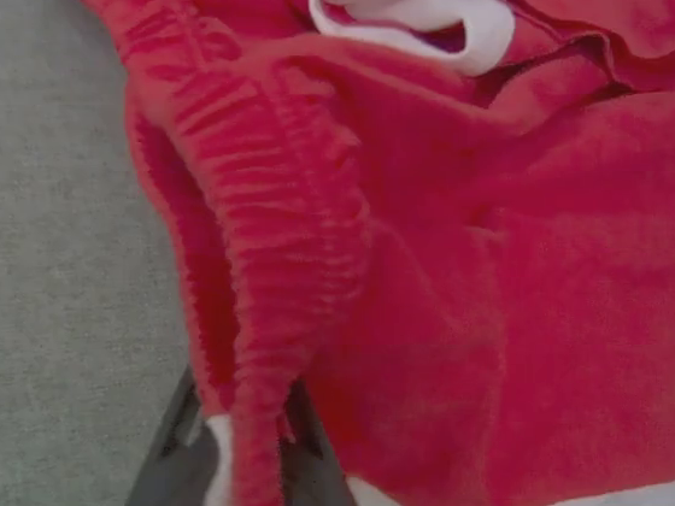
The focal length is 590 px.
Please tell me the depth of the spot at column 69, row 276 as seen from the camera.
In this image, the depth of the spot at column 69, row 276 is roughly 13.9 cm.
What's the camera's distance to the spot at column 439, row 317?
Measured from the camera, the spot at column 439, row 317 is 13.3 cm away.
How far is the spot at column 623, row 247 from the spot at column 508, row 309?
The distance of the spot at column 623, row 247 from the spot at column 508, row 309 is about 4.8 cm.
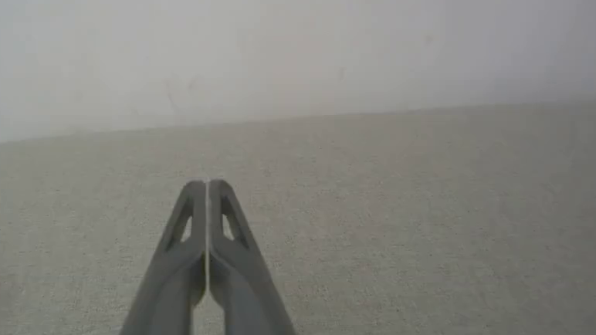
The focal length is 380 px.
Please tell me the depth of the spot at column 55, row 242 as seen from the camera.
In this image, the depth of the spot at column 55, row 242 is roughly 27.2 cm.
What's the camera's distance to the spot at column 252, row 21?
Measured from the camera, the spot at column 252, row 21 is 51.3 cm away.
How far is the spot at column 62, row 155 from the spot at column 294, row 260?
The distance of the spot at column 62, row 155 from the spot at column 294, row 260 is about 27.9 cm.
